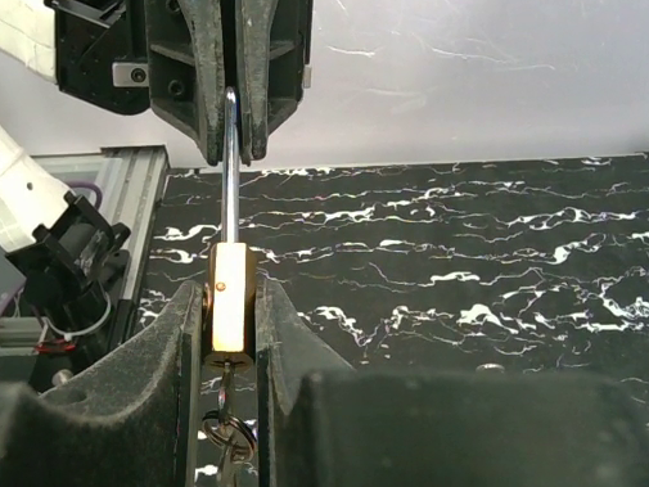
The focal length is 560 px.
Input: Estimate depth: the surface at (x=224, y=359). Use mm.
Output: 126mm.
Input: Check whether the surface at (x=179, y=406) lies at a greater depth than the surface at (x=26, y=81). (Y/N)
Output: N.
Input: Which is the far one, the surface at (x=616, y=320) or the surface at (x=562, y=167)?
Output: The surface at (x=562, y=167).
Input: Compute the norm of the vector from the surface at (x=521, y=251) to the surface at (x=562, y=167). Use mm.
Output: 182mm.
Input: What's the range from the camera to the surface at (x=521, y=251)? Use mm.
Output: 659mm.
Input: What's the depth to the surface at (x=342, y=7)? Use mm.
Output: 661mm.
